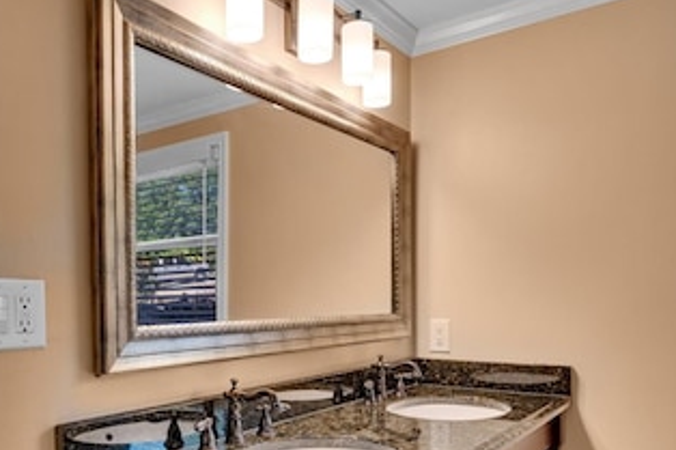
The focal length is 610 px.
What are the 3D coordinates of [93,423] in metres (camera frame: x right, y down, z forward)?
(-0.47, 0.38, 1.08)

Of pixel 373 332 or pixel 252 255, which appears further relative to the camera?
pixel 373 332

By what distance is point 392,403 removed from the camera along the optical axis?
6.51 ft

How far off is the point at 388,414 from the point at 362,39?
1.10 m

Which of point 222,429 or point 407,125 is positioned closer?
point 222,429

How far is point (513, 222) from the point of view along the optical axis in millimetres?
2248

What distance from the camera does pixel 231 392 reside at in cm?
137

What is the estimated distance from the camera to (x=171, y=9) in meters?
1.40

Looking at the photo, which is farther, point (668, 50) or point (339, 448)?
point (668, 50)

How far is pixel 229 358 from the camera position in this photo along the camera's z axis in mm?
1471

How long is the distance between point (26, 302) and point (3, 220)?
0.15m

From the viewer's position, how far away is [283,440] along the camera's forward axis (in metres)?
1.38

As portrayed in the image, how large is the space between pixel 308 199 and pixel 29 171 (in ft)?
3.15

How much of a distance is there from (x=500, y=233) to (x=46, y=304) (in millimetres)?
1644

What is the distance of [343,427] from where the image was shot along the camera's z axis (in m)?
1.54

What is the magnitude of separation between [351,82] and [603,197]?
90 centimetres

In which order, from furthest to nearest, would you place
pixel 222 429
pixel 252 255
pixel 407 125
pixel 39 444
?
pixel 407 125 → pixel 252 255 → pixel 222 429 → pixel 39 444

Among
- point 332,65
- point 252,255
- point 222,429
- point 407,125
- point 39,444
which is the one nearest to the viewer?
point 39,444

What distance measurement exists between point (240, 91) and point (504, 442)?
3.56 ft

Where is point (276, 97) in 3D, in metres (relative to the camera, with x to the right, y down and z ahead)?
(-0.18, -0.34, 1.72)

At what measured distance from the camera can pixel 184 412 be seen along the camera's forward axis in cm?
127

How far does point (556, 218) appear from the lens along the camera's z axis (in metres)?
2.18

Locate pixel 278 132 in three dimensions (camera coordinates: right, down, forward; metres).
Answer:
(-0.18, -0.25, 1.76)
